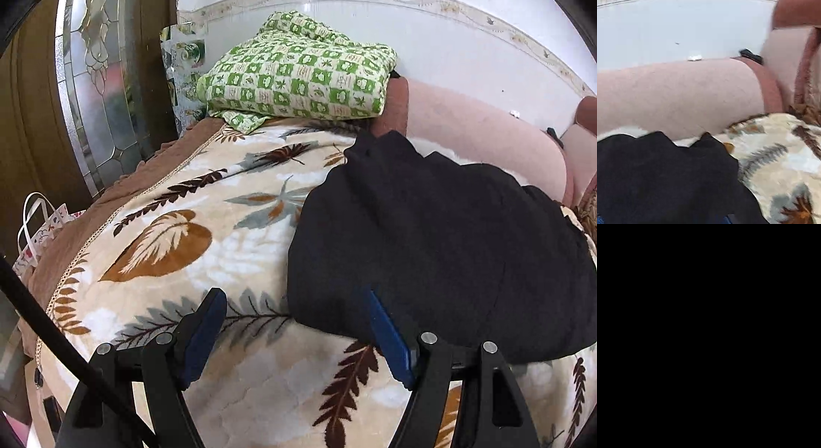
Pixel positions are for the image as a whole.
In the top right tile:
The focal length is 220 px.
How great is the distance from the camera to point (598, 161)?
0.753 feet

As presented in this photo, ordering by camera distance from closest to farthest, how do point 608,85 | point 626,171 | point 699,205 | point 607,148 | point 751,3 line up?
point 699,205
point 626,171
point 607,148
point 608,85
point 751,3

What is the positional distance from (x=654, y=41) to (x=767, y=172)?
69.4 cm

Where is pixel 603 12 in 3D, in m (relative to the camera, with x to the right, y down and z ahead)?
(-0.399, -0.437, 0.768)

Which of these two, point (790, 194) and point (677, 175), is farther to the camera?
point (790, 194)

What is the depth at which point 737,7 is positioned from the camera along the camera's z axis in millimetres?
928

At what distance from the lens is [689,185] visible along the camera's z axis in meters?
0.219

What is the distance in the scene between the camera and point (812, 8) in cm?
70.1

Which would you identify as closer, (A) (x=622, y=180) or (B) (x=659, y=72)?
(A) (x=622, y=180)

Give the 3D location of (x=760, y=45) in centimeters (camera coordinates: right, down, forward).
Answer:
(25.1, -32.2, 99.4)

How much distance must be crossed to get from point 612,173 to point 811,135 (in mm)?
539

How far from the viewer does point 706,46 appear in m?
0.925

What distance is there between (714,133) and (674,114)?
0.133 meters

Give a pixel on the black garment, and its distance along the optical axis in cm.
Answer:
(602, 194), 18.9 cm

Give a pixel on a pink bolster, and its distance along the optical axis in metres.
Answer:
(662, 95), 0.632 metres

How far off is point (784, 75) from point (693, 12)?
448 mm

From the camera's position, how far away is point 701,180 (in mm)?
230

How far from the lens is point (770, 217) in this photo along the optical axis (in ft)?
0.942

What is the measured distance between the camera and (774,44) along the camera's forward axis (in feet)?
2.963
